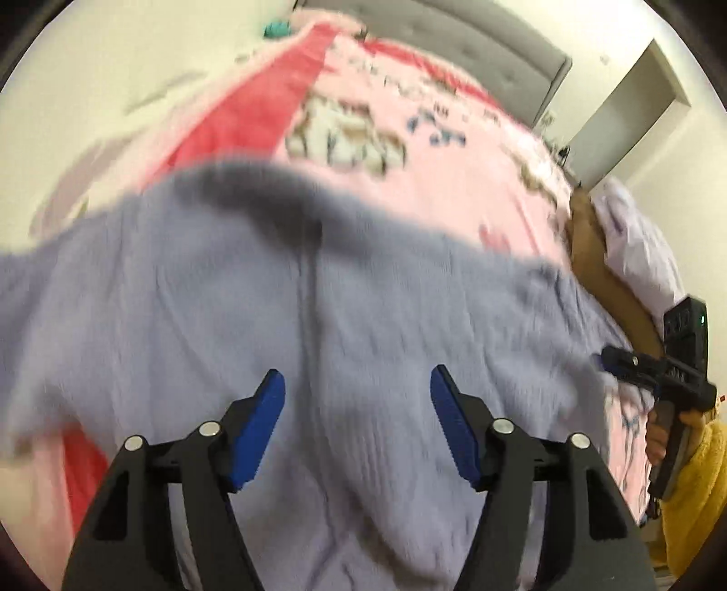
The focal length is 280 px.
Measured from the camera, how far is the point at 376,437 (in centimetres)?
16.1

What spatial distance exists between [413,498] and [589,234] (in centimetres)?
58.0

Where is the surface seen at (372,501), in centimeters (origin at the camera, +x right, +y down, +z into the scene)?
(0.8, 11.8, 14.1)

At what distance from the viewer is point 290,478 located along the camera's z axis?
0.14 m

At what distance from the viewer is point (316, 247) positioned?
0.671ft

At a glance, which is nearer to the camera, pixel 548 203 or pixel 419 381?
pixel 419 381

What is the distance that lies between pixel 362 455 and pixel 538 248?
452 mm

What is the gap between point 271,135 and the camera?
0.30 m

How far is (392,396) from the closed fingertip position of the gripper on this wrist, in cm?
5.6

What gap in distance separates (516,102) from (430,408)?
69.70 inches

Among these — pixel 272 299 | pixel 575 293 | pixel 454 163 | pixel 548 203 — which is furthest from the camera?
pixel 548 203

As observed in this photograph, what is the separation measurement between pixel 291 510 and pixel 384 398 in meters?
0.09

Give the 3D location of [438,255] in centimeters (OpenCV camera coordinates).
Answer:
(7.0, -4.5, 23.9)

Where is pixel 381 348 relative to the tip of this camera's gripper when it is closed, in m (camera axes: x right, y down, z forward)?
(0.015, -0.006, 0.058)

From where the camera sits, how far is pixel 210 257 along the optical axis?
0.17 metres

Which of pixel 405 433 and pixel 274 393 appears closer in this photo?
pixel 274 393

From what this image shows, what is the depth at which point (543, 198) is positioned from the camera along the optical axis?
558mm

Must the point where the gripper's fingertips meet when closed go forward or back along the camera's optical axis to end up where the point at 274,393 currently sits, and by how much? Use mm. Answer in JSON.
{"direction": "back", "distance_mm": 28}

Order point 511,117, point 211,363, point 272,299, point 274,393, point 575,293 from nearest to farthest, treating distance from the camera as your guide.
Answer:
point 274,393, point 211,363, point 272,299, point 575,293, point 511,117

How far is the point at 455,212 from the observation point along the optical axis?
0.35 m

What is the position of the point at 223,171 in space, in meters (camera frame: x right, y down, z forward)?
(-0.105, -0.105, 0.180)

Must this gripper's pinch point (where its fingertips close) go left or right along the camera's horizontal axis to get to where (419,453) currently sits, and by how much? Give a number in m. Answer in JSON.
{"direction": "right", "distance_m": 0.039}

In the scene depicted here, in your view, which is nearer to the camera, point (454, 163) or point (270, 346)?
point (270, 346)

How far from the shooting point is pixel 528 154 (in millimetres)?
739

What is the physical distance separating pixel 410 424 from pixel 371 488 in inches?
1.94

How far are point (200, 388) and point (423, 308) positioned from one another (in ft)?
0.55

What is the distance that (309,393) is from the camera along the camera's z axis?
0.542ft
